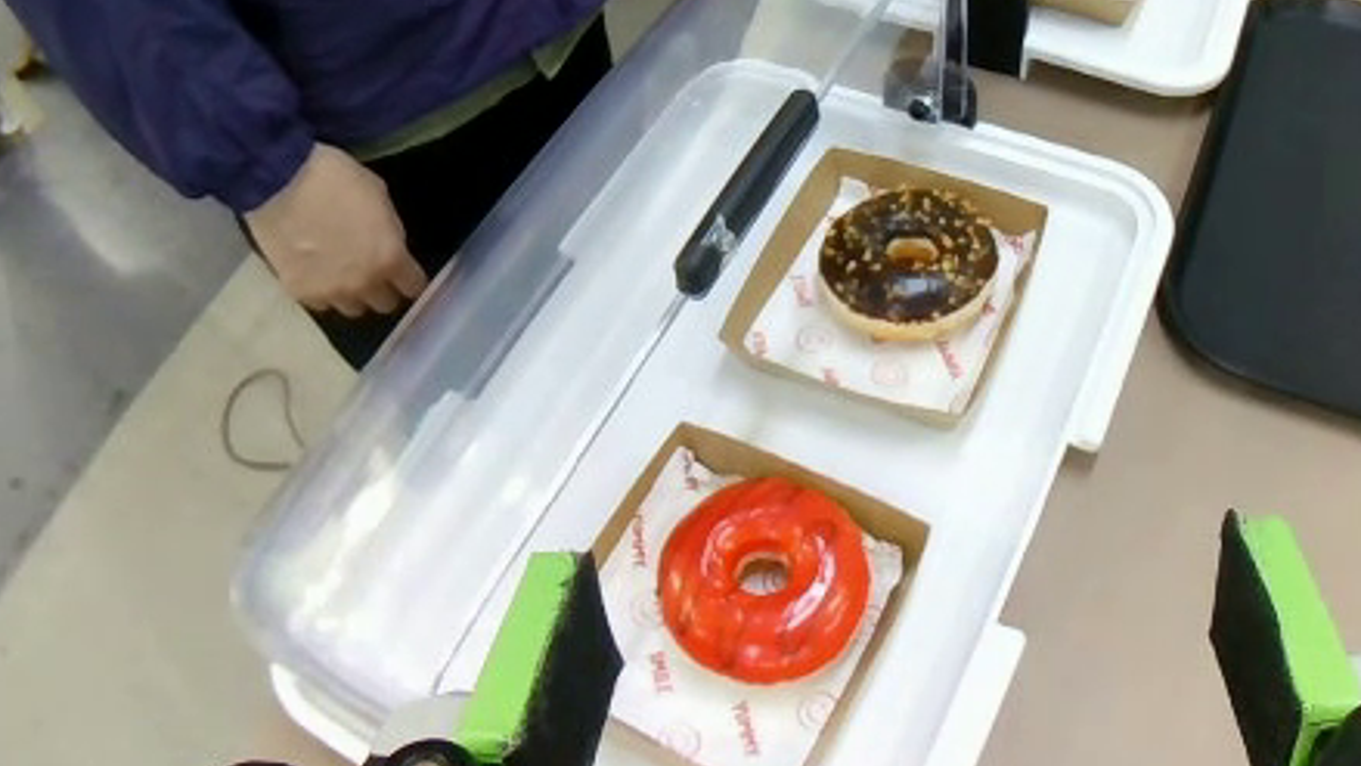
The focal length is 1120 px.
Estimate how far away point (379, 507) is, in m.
0.50
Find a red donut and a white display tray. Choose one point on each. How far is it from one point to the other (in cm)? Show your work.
Red donut: at (779, 637), depth ~ 44.2 cm
White display tray: at (497, 482), depth ~ 53.4 cm
Difference across the image ~ 15.0 cm
Depth difference = 53.4 - 44.2 = 9.2 cm
Straight-line distance = sqrt(difference across the image**2 + depth difference**2) = sqrt(15.0**2 + 9.2**2) = 17.6 cm
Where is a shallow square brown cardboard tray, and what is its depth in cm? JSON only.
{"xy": [723, 454], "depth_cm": 51.2}
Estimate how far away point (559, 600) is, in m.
0.12
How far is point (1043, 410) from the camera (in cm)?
54.4
